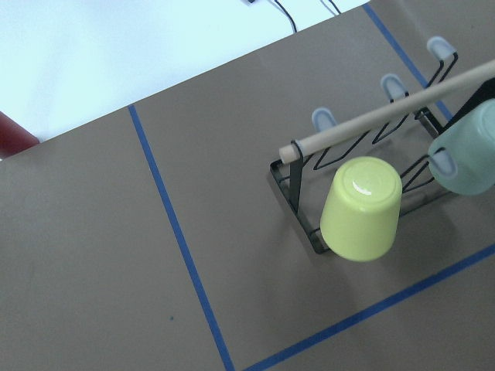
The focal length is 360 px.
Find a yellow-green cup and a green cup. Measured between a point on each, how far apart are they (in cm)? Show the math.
Yellow-green cup: pixel (361, 209), depth ≈ 30.5 cm
Green cup: pixel (472, 158), depth ≈ 34.0 cm
Offset in the image plane ≈ 12.5 cm
Depth offset = 34.0 − 30.5 = 3.5 cm
Total distance = √(offset in the image plane² + depth offset²) = √(12.5² + 3.5²) = 13.0 cm
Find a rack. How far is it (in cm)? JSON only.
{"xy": [298, 193], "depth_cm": 41.6}
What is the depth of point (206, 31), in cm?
71.2
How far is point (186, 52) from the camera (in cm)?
69.8
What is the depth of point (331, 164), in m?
0.493
